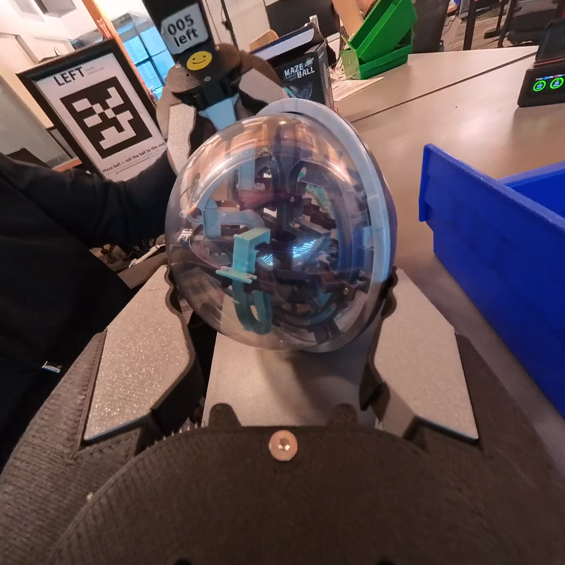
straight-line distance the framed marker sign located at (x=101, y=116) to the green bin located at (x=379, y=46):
1.007m.
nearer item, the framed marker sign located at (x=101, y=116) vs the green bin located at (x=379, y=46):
The framed marker sign.
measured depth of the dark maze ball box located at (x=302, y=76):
0.499m.
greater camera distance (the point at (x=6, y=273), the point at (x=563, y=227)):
The point at (x=6, y=273).
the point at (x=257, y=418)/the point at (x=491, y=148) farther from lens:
The point at (x=491, y=148).
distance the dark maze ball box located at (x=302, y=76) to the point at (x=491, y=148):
0.388m.
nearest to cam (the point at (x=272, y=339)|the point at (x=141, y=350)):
The point at (x=141, y=350).
